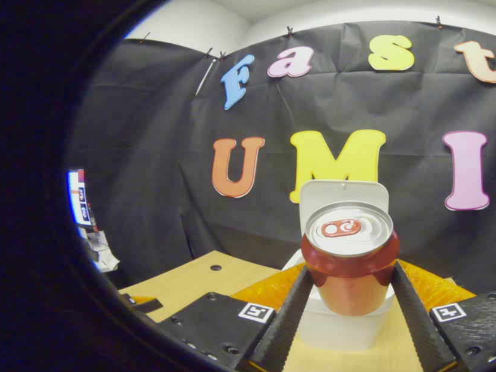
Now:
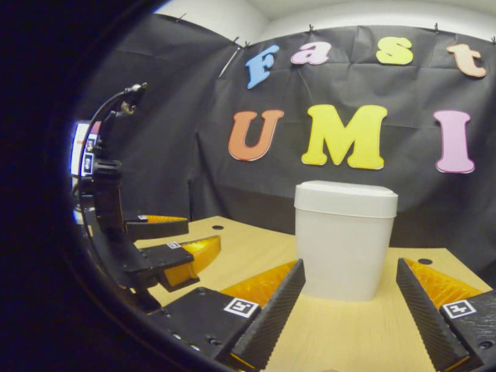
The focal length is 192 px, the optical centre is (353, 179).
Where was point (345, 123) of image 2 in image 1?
[335, 155]
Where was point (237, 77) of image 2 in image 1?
[214, 95]
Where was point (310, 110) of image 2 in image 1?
[293, 138]
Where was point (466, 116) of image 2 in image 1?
[482, 138]
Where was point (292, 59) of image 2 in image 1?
[269, 71]
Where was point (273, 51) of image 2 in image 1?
[248, 62]
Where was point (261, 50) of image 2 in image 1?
[235, 61]
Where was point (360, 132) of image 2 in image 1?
[353, 165]
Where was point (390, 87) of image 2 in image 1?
[387, 102]
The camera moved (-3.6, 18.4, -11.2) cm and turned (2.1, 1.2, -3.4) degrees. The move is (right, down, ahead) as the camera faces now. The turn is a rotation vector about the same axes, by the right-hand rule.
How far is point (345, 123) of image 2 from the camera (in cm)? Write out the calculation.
In image 1: (335, 155)
Lens distortion: too large to triangulate
Depth by eye ≈ 78.1 cm
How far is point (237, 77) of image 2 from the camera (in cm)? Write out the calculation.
In image 1: (214, 95)
Lens distortion: too large to triangulate
Depth by eye ≈ 85.5 cm
